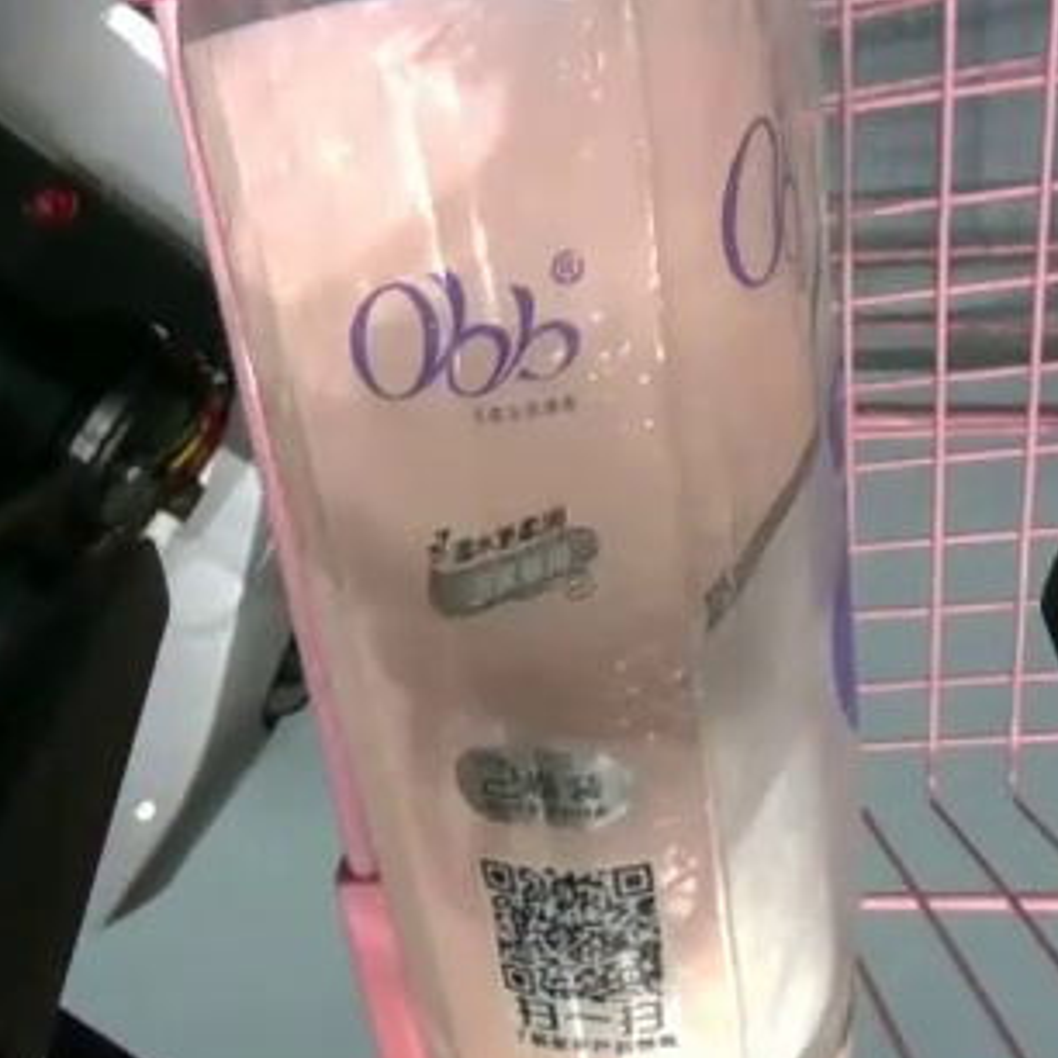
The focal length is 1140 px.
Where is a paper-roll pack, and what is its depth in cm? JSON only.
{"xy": [503, 174], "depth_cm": 13.2}
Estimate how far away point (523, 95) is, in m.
0.129
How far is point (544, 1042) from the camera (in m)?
0.186
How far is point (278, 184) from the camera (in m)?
0.142
